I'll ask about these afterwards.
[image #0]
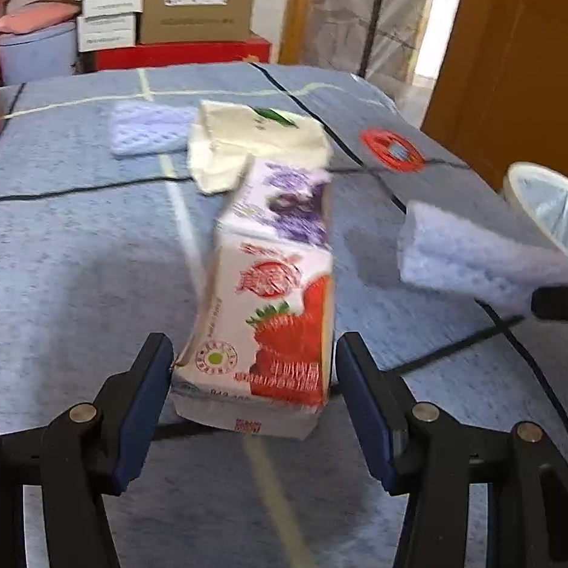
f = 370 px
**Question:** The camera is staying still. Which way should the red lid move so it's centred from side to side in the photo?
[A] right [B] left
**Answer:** [B]

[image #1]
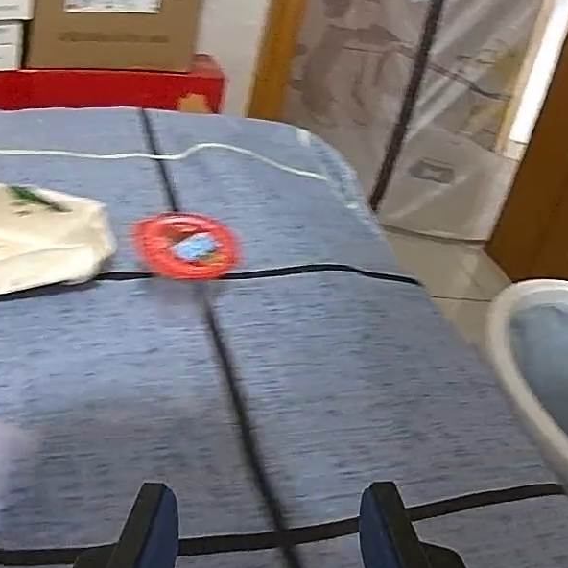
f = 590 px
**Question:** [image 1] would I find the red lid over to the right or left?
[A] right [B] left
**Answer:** [B]

